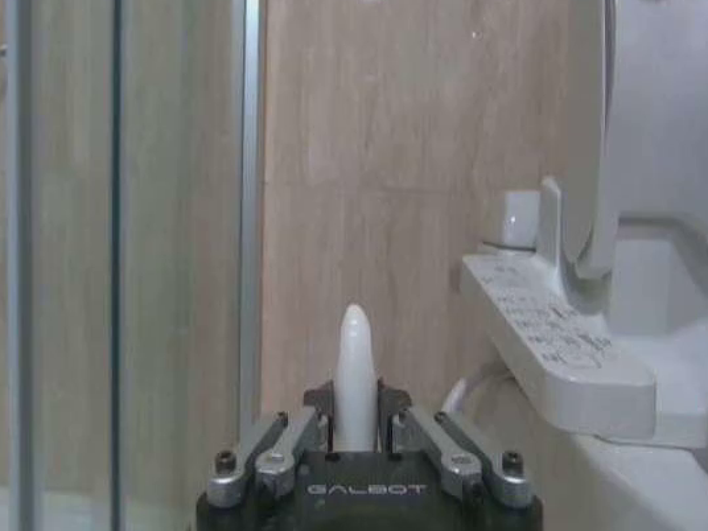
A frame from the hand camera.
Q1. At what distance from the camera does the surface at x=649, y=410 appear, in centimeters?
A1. 24.7 centimeters, roughly.

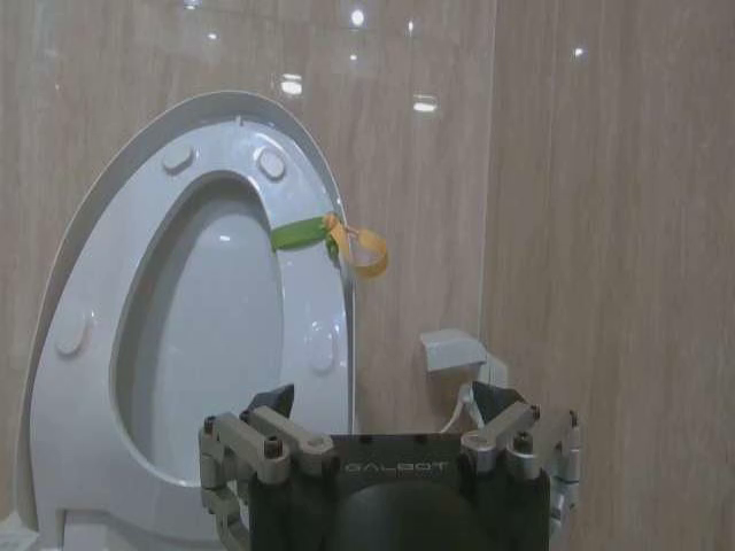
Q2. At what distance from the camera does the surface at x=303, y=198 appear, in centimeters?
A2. 51.4 centimeters, roughly.

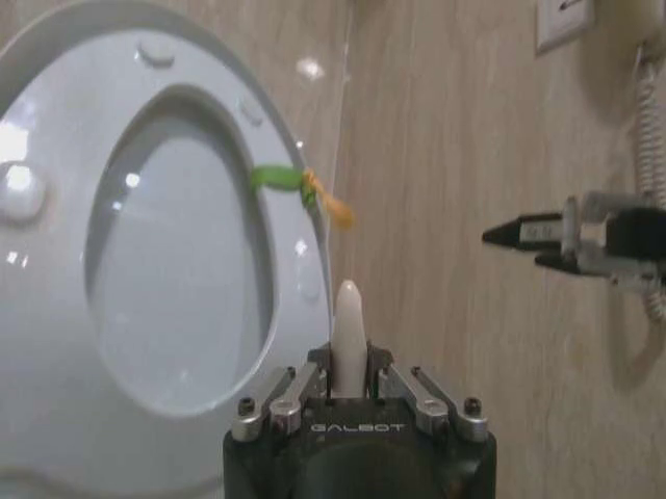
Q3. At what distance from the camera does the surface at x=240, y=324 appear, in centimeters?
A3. 45.4 centimeters, roughly.

